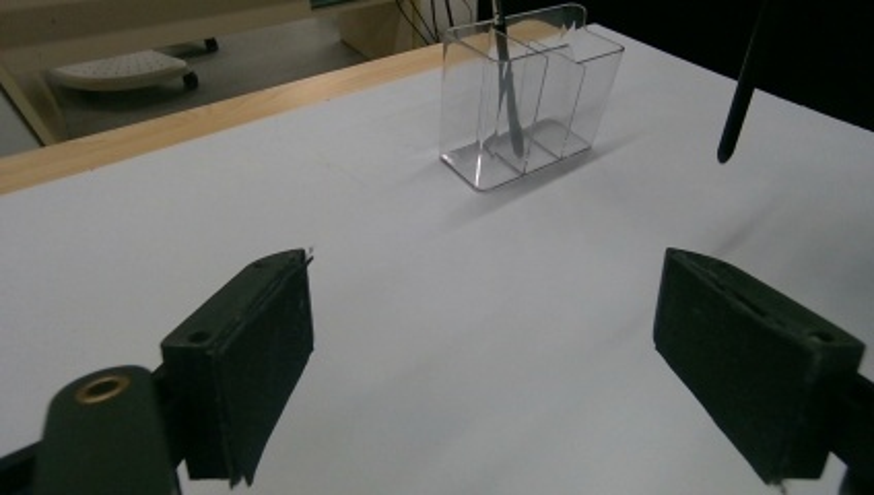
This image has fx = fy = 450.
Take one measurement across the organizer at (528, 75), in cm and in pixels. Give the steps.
Actual span ≈ 13.4 cm
Edge pixels: (442, 114), (614, 78)
Span in the image = sqrt((614 - 442)^2 + (114 - 78)^2) = 176 px
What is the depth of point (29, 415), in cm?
20.7
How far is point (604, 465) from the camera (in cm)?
20.0
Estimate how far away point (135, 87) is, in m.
1.528
